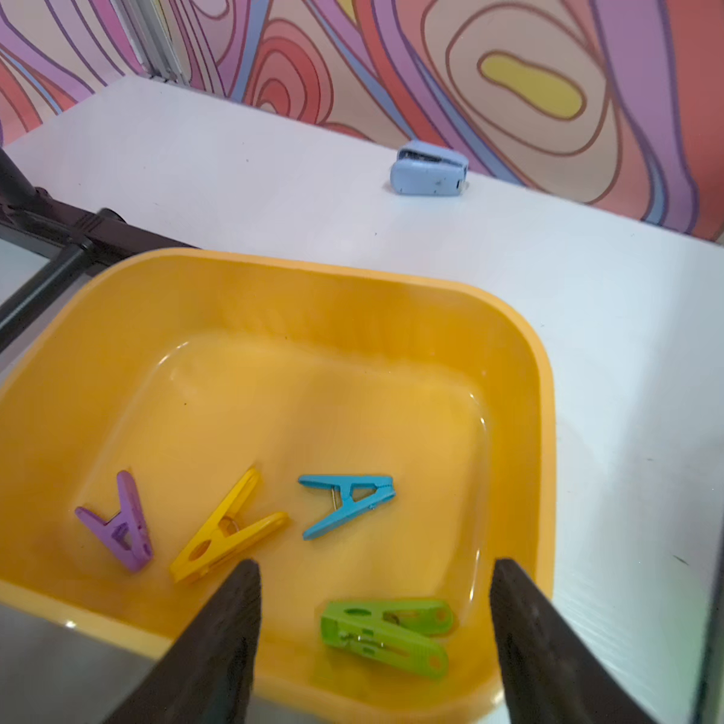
In a left-right flipped copy of this picture, which side would the yellow clothespin at (x=221, y=539) be on relative to the blue clothespin at (x=341, y=484), right or left?
=> right
Would pushing the yellow clothespin at (x=221, y=539) toward the gripper mean moving it leftward in the camera's view?
=> no
